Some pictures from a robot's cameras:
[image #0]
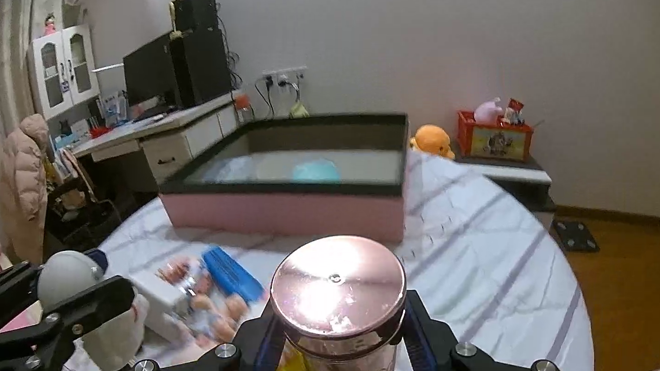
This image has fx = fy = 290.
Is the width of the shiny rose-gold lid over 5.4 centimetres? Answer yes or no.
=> No
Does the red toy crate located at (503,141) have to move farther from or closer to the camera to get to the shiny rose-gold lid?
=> Closer
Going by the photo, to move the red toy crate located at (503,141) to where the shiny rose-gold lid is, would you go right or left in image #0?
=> Left
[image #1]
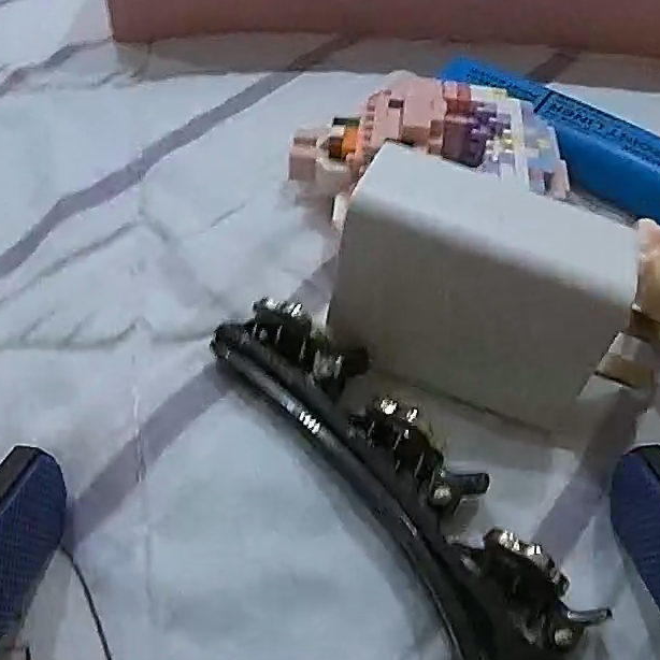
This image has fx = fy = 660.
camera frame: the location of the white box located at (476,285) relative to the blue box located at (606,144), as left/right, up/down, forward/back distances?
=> Left by 4.7 centimetres, down by 3.3 centimetres, back by 5.5 centimetres
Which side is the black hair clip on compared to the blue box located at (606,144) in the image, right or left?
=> Left
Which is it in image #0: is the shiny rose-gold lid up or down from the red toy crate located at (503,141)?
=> Down
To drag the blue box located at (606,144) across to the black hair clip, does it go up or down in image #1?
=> Down
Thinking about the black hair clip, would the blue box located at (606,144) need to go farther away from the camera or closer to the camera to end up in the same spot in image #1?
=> Closer
